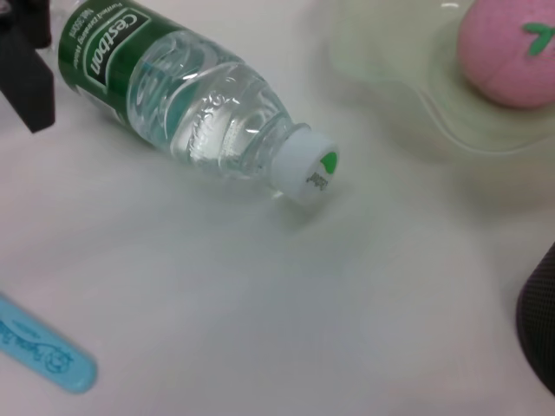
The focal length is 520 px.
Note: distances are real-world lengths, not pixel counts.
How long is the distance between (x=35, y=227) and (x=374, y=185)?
17.1cm

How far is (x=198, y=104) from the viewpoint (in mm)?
241

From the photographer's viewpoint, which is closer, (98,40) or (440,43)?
(98,40)

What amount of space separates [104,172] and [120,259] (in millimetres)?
58

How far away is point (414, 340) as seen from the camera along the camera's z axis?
0.726 ft

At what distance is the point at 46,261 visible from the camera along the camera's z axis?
25.2 cm

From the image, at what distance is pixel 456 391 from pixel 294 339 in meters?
0.067

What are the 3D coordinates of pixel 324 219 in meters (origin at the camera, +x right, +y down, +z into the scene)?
(0.020, 0.005, 0.259)

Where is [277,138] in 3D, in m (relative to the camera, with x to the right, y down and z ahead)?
(-0.002, -0.032, 0.238)

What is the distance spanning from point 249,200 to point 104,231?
0.239ft

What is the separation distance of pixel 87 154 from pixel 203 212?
7.9 cm

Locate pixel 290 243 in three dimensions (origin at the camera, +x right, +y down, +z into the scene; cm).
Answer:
(0.3, 1.6, 25.2)

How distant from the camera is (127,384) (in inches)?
8.51

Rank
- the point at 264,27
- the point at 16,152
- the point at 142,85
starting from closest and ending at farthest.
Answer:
the point at 142,85
the point at 16,152
the point at 264,27

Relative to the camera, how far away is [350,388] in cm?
21.1

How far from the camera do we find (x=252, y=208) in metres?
0.265

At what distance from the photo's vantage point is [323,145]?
0.229 meters

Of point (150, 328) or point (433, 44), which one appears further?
point (433, 44)

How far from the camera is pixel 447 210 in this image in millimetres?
259

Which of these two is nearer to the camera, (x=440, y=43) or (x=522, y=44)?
(x=522, y=44)

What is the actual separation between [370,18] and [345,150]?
0.080 m

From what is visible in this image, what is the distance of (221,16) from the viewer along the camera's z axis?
359mm

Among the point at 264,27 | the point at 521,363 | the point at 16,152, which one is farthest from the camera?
the point at 264,27
